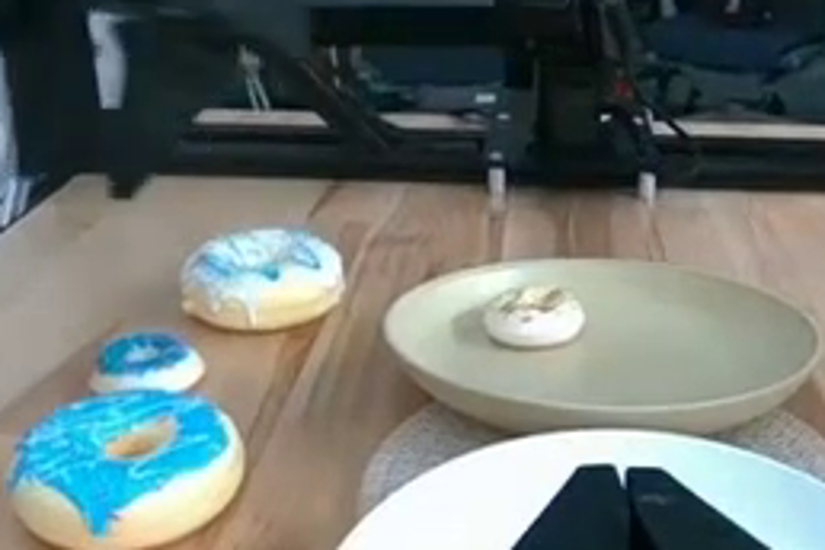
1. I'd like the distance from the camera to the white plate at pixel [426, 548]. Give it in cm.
About 33.8 cm.
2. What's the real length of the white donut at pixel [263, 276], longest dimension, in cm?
It comes to about 8.1 cm.
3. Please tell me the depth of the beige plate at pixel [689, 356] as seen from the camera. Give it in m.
Somewhere near 0.493 m.
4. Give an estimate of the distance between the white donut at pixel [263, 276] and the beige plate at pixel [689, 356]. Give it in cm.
They're about 21.6 cm apart.
